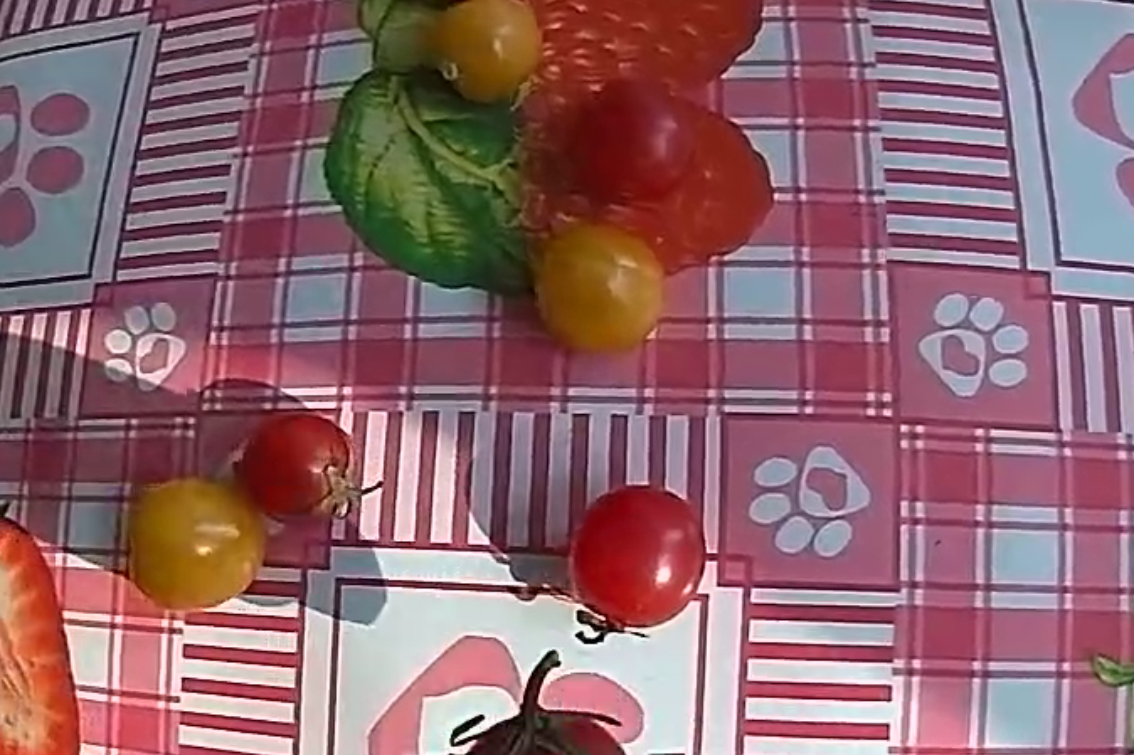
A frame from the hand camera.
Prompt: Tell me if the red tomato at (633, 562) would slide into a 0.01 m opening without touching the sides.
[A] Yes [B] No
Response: [B]

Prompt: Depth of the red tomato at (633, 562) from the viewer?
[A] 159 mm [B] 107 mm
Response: [A]

